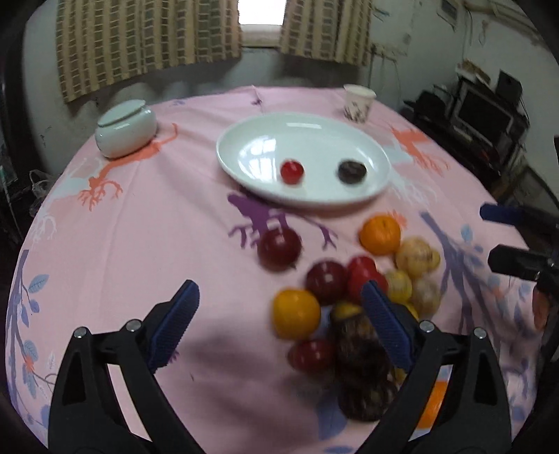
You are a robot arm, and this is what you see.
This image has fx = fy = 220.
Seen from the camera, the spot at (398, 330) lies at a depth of 0.069 m.
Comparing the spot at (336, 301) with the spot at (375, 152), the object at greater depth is the spot at (375, 152).
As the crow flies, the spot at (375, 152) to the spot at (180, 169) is 0.299 m.
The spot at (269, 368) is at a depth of 0.135 m.
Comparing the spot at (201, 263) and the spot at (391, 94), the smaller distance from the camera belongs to the spot at (201, 263).
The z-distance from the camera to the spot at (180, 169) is 0.279 m.
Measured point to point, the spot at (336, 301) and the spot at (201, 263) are 0.126 m apart.
